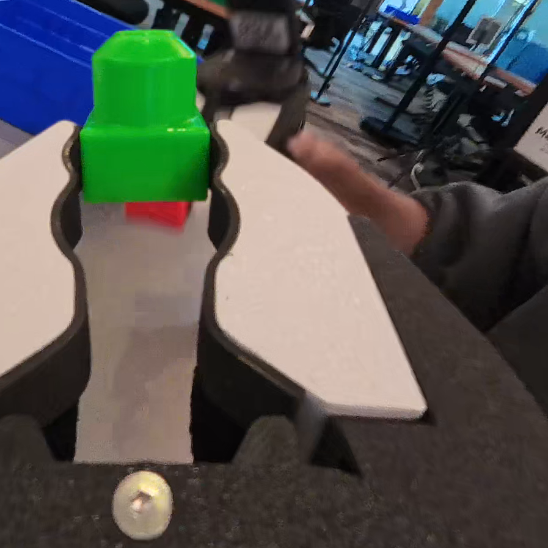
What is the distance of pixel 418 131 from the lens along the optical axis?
15.026 feet

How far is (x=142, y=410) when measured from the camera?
309mm

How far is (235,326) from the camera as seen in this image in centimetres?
7.6

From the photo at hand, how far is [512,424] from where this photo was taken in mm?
74

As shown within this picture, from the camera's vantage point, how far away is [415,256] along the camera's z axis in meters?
0.508

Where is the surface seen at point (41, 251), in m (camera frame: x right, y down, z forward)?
(-0.039, -0.003, 0.078)

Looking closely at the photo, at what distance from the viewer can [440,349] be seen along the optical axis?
0.263 feet

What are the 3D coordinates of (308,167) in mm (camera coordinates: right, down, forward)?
(23, -81, 372)

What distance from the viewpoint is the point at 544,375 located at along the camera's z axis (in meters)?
0.400

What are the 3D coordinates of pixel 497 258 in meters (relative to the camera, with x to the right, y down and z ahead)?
(0.189, -0.023, 0.509)

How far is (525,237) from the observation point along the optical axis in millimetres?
506

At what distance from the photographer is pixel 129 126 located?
109 millimetres
